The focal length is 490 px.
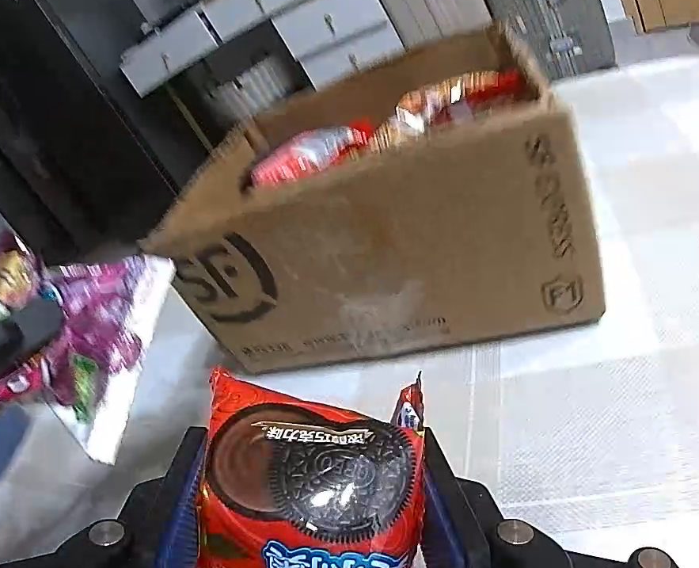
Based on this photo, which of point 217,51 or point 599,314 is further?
point 217,51

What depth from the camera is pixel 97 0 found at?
1577 mm

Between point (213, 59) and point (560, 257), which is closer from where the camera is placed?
point (560, 257)

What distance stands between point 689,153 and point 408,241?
0.200 metres

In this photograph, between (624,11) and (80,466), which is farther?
(624,11)

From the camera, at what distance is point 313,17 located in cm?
141.1

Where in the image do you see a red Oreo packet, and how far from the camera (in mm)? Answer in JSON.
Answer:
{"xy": [318, 486], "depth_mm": 91}

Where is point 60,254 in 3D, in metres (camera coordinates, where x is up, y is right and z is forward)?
(0.197, -1.654, 2.439)

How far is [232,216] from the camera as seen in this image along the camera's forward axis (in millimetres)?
203

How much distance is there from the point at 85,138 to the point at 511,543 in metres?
2.175

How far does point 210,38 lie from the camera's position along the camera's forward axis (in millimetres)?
1459

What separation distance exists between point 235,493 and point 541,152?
143 mm

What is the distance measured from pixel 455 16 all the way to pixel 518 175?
145.6 cm

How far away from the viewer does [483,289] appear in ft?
0.658

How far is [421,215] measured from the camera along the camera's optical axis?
0.601 feet

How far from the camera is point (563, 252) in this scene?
181 mm

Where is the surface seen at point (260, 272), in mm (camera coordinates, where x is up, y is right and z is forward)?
(6, -41, 222)

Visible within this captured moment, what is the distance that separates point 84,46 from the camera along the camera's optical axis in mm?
1505
